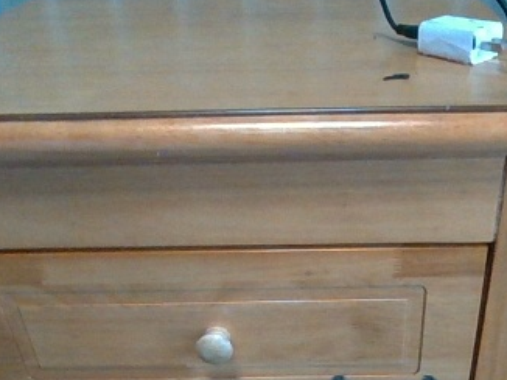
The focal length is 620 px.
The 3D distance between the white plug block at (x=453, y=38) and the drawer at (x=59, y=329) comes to 34.5 cm.
